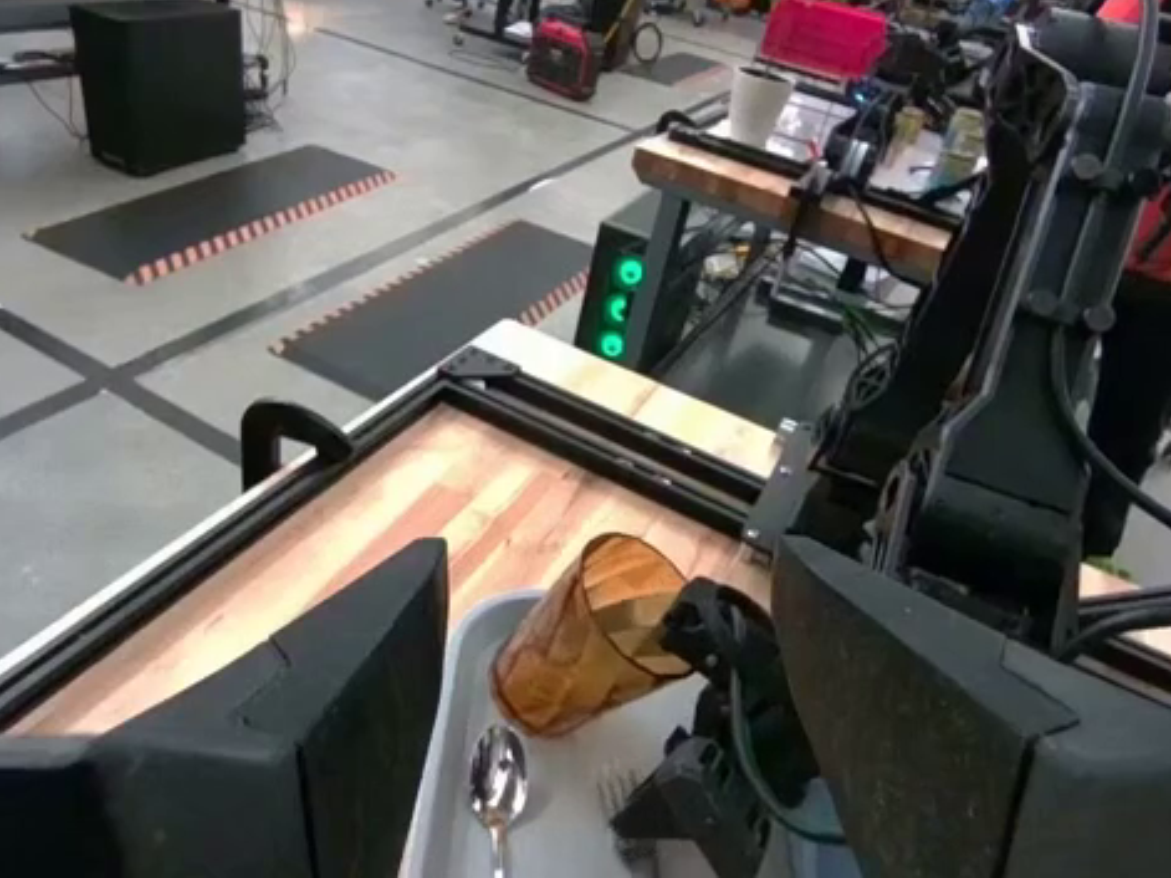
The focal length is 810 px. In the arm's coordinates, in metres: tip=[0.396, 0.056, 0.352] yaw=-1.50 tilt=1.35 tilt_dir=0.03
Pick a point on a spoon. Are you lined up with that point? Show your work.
Spoon: pixel (500, 754)
Going straight down, the gripper lands: below the image
Gap right in the image: about 0.023 m
Gap up in the image: about 0.222 m
Image right, in the arm's axes = (cos(yaw), sin(yaw)) = (cos(-1.50), sin(-1.50)) = (0.071, -0.997)
Image up, in the arm's axes = (-sin(yaw), cos(yaw)) = (0.997, 0.071)
Move = gap right * image right + gap up * image up = 0.023 * (0.071, -0.997) + 0.222 * (0.997, 0.071) = (0.223, -0.007) m
New position = tip + move = (0.396, 0.056) + (0.223, -0.007) = (0.619, 0.049) m
Distance to move = sqrt(0.223^2 + (-0.007)^2) = 0.223 m
Lined up (within 0.02 m)? 0.223 >= 0.02, so no
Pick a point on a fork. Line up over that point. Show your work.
Fork: pixel (617, 779)
Going straight down, the gripper lands: below the image
Gap right in the image: about 0.095 m
Gap up in the image: about 0.215 m
Image right, in the arm's axes = (cos(yaw), sin(yaw)) = (cos(-1.50), sin(-1.50)) = (0.071, -0.997)
Image up, in the arm's axes = (-sin(yaw), cos(yaw)) = (0.997, 0.071)
Move = gap right * image right + gap up * image up = 0.095 * (0.071, -0.997) + 0.215 * (0.997, 0.071) = (0.221, -0.079) m
New position = tip + move = (0.396, 0.056) + (0.221, -0.079) = (0.617, -0.023) m
Distance to move = sqrt(0.221^2 + (-0.079)^2) = 0.235 m
Lined up to begin with (within 0.02 m)? 0.235 >= 0.02, so no
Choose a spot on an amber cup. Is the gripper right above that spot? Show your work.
Amber cup: pixel (583, 657)
Going straight down, the gripper lands: below the image
Gap right in the image: about 0.053 m
Gap up in the image: about 0.217 m
Image right, in the arm's axes = (cos(yaw), sin(yaw)) = (cos(-1.50), sin(-1.50)) = (0.071, -0.997)
Image up, in the arm's axes = (-sin(yaw), cos(yaw)) = (0.997, 0.071)
Move = gap right * image right + gap up * image up = 0.053 * (0.071, -0.997) + 0.217 * (0.997, 0.071) = (0.220, -0.037) m
New position = tip + move = (0.396, 0.056) + (0.220, -0.037) = (0.616, 0.019) m
Distance to move = sqrt(0.220^2 + (-0.037)^2) = 0.223 m
Lined up (within 0.02 m)? 0.223 >= 0.02, so no
